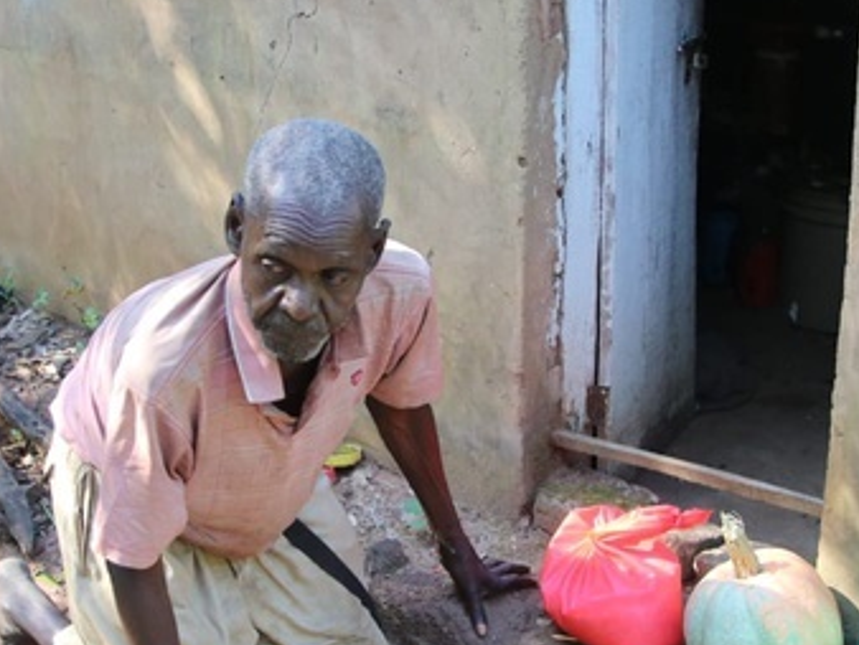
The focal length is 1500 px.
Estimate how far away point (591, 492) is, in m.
3.984
